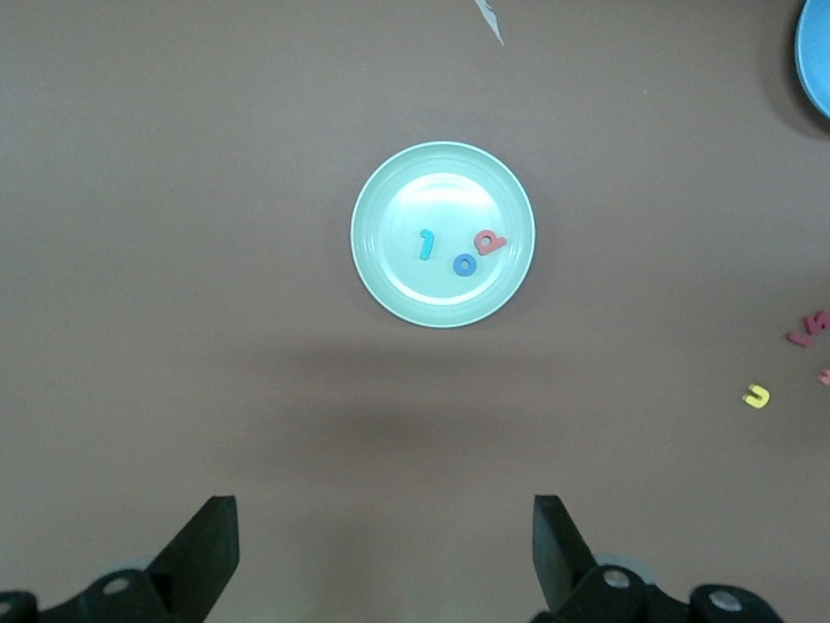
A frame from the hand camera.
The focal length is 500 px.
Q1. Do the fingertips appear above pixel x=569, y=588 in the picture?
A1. Yes

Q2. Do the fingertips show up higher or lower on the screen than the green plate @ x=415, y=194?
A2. Lower

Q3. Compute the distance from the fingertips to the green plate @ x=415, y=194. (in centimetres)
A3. About 43.6 cm

